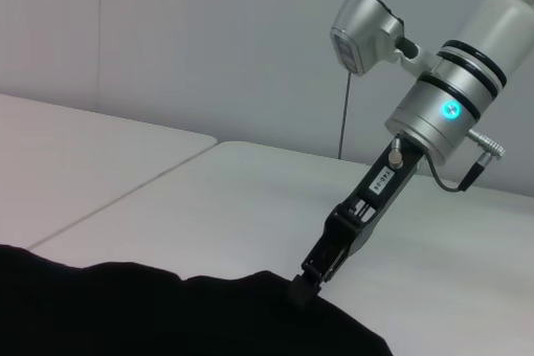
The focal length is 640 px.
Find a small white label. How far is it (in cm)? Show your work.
Location: (385, 176)
Opposite edges: (373, 191), (389, 170)
Apparent size = sqrt((389 - 373)^2 + (191 - 170)^2) = 26 px
Real size ≈ 1.9 cm
Distance = focal length * real size / apparent size = 640 * 1.9 / 26 = 46.8 cm
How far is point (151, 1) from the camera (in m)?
0.889
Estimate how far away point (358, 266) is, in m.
0.565
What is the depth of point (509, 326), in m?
0.499
